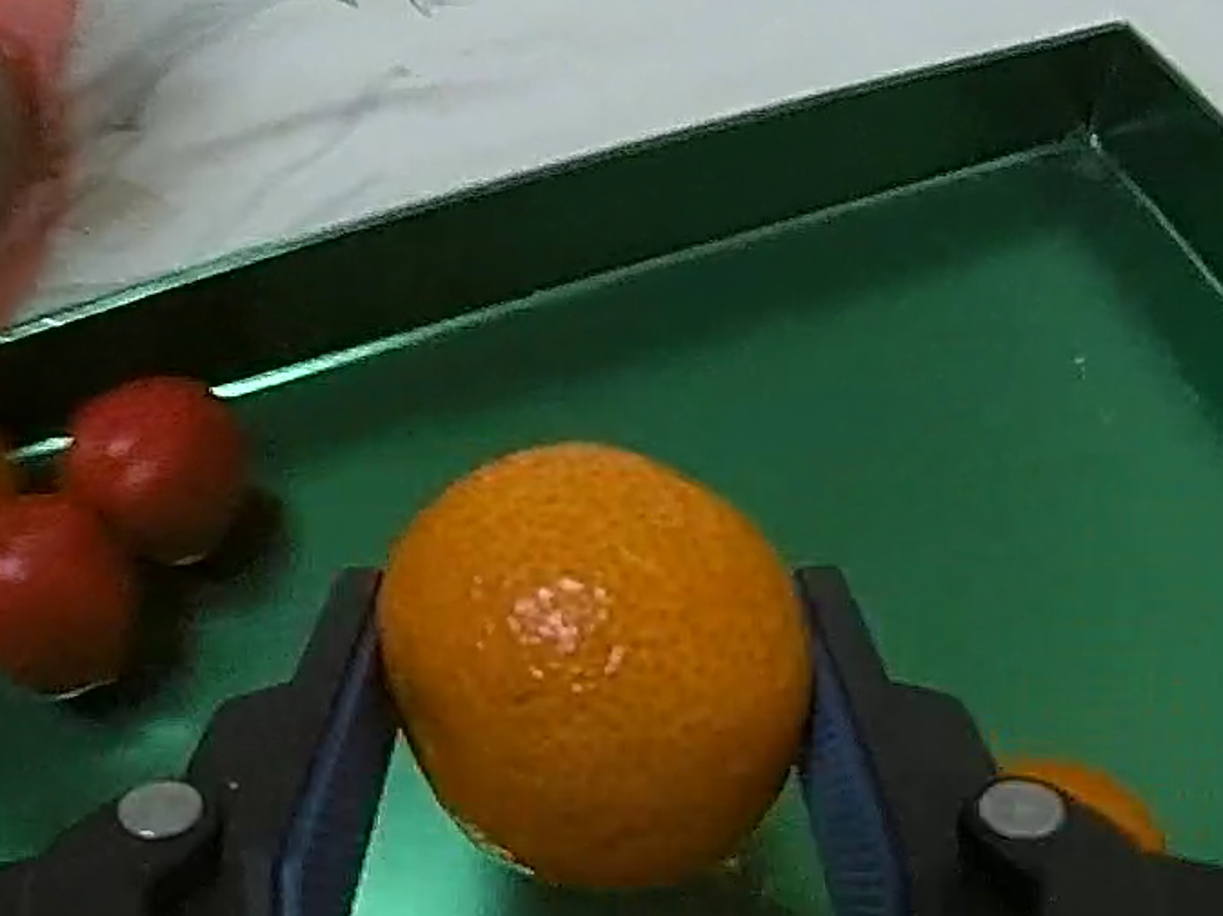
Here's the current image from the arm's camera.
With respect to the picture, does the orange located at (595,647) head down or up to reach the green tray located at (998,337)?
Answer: Up.
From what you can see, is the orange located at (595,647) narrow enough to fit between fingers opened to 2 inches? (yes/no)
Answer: Yes.
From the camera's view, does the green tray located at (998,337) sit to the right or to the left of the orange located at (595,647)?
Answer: Right.
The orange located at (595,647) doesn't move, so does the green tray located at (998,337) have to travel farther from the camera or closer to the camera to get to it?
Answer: Closer.
